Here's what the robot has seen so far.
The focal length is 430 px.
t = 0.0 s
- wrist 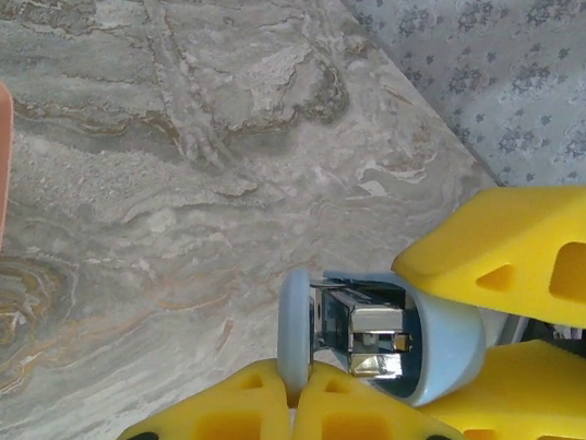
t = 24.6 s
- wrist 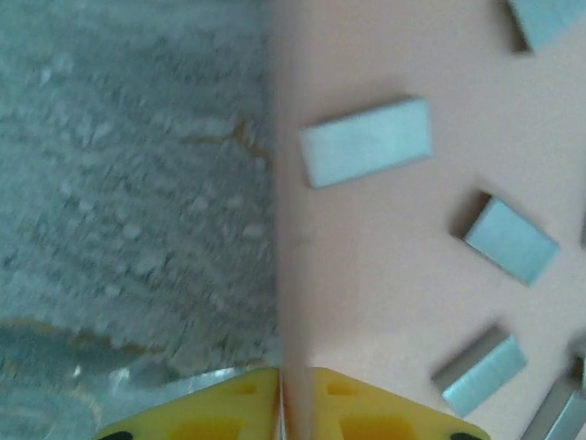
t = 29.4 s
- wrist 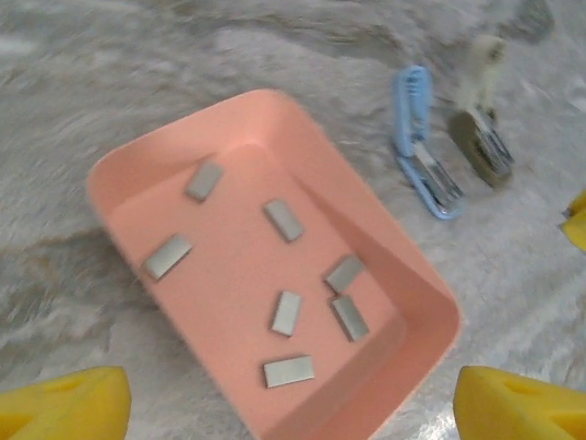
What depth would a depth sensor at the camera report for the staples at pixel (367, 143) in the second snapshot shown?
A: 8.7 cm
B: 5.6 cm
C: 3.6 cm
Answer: A: 8.7 cm
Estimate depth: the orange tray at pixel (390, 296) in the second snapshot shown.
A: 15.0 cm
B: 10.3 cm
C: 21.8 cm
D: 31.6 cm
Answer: B: 10.3 cm
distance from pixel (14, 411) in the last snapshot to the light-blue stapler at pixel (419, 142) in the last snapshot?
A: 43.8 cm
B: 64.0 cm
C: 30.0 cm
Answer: C: 30.0 cm
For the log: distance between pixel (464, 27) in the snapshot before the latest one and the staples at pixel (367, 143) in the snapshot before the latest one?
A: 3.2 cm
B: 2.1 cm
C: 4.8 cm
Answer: A: 3.2 cm
